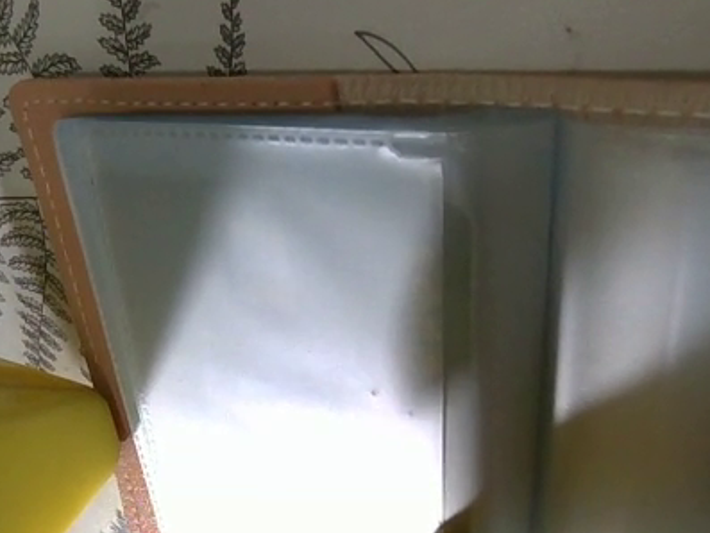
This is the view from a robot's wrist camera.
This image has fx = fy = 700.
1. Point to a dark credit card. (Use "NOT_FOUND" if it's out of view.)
NOT_FOUND
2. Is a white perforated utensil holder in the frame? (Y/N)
N.
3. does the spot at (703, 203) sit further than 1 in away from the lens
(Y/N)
Y.
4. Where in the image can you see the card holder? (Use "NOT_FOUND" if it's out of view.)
(279, 303)
